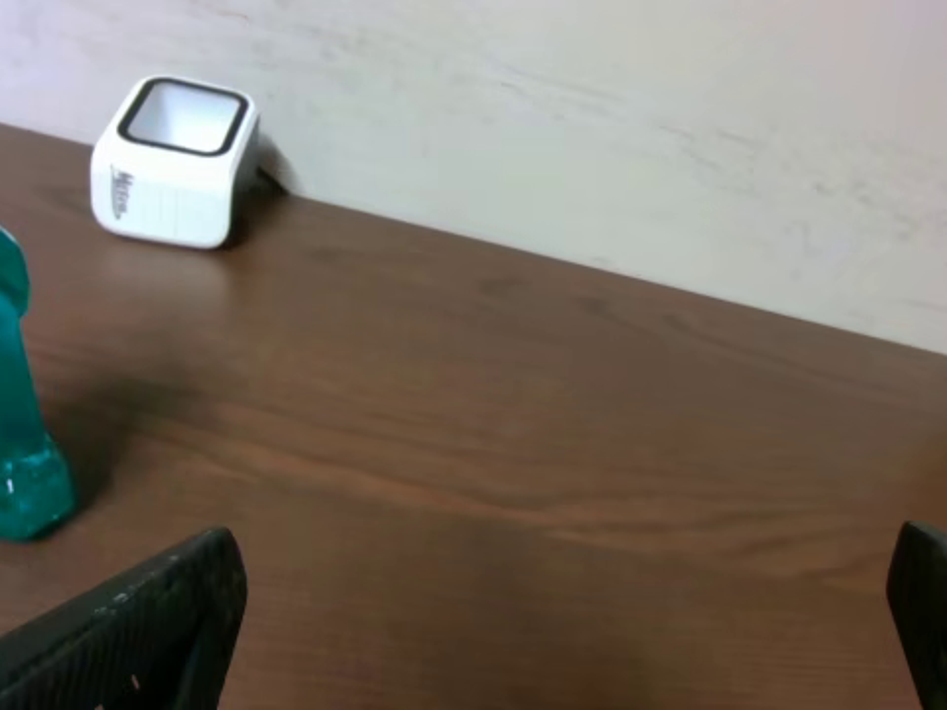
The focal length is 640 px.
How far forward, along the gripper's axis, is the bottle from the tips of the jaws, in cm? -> 11.2 centimeters
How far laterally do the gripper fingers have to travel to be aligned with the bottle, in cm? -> 19.6 centimeters to the left
